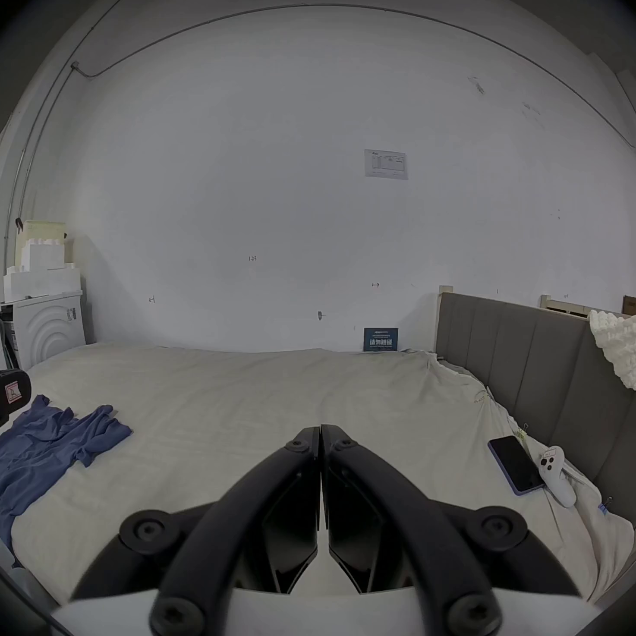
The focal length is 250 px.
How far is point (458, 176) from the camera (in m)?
1.056
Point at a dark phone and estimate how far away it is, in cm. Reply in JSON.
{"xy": [516, 465], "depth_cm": 34.4}
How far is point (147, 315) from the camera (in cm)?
120.5
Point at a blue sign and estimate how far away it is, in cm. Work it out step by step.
Pixel: (378, 338)
Opposite edges: (364, 339), (397, 339)
Span in the image = 397 - 364 = 33 px
True span ≈ 17.1 cm
Distance = focal length * true span / span in the image = 250 * 17.1 / 33 = 129.5 cm
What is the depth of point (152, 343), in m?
1.233
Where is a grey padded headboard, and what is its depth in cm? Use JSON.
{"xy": [539, 359], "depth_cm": 43.7}
